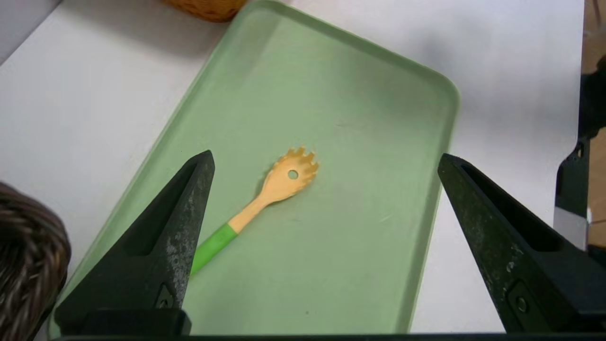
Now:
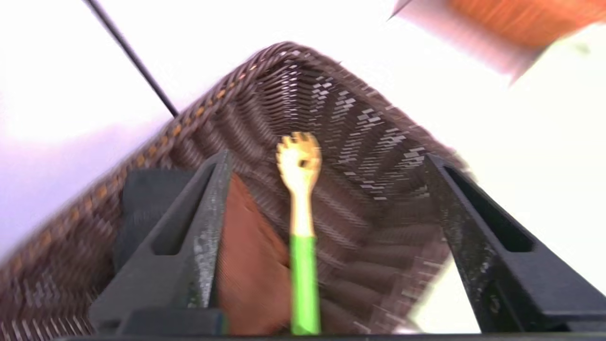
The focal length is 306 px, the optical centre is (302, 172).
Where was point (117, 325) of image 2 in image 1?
on the gripper
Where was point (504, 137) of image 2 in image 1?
[215, 122]
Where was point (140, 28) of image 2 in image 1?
out of view
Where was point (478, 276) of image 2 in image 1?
on the gripper
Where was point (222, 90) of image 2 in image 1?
out of view
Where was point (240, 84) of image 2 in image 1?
out of view
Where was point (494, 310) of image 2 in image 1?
on the gripper
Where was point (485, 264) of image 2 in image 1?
on the gripper
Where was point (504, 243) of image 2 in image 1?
on the gripper
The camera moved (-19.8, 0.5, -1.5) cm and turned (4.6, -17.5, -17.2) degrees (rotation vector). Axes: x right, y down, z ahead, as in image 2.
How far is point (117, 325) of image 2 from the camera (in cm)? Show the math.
Same point in image 1: it moves with the camera, so can't triangulate
Depth ≈ 6.4 cm
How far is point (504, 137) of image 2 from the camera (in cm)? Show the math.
Same point in image 1: (215, 122)
Lens distortion: small
With the camera's turn undone = (215, 122) rotated by (-4.6, 17.5, 17.2) degrees = (324, 139)
Disparity in x = 324 - 504 = -180 px
Pixels from centre = 324 - 302 = 22 px
Depth = (focal length × move right - pixels from centre × move ahead) / disparity = (306 × (-19.8) - 22 × (-1.5)) / (-180) = (-6058.8 - (-33)) / (-180) = -6025.8 / (-180) = 33.5 cm
